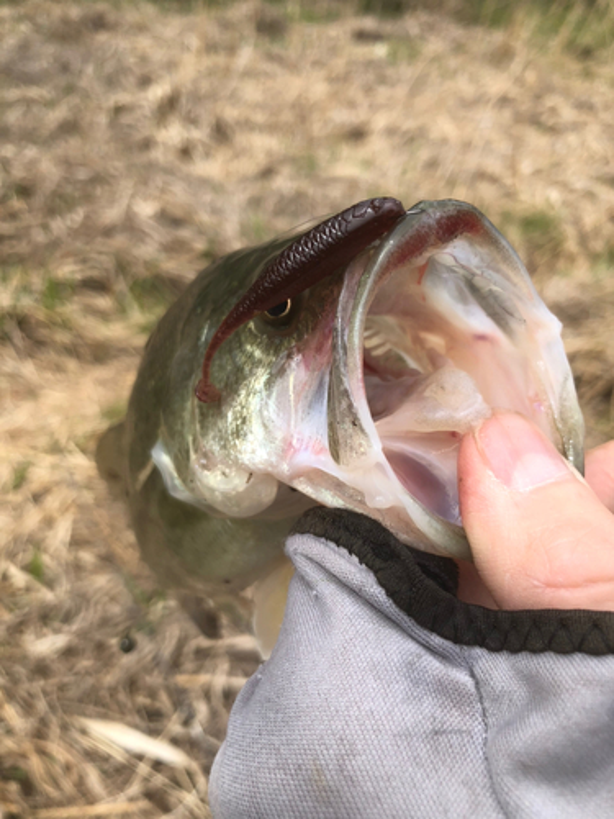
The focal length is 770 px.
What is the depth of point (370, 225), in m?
0.197
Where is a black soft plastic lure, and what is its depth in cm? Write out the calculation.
Pixel: (303, 269)
Endpoints: (197, 385), (388, 197)
Span in pixels = √((388 − 197)² + (385 − 197)²) = 268 px
Real span ≈ 7.0 cm
Distance = focal length × real span ÷ span in pixels = 770 × 7.0 ÷ 268 = 20.1 cm
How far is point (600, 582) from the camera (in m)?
0.200
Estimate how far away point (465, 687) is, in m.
0.201
